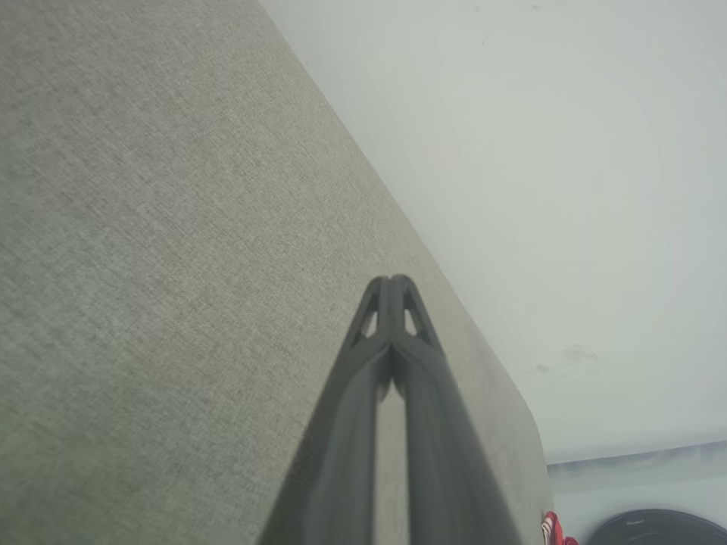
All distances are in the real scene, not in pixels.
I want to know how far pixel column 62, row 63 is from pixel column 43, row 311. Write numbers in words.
twelve centimetres
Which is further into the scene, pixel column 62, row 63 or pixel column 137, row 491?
pixel column 62, row 63
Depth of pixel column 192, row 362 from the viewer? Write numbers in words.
eighteen centimetres
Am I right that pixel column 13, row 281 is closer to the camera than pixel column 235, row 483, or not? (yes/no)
yes
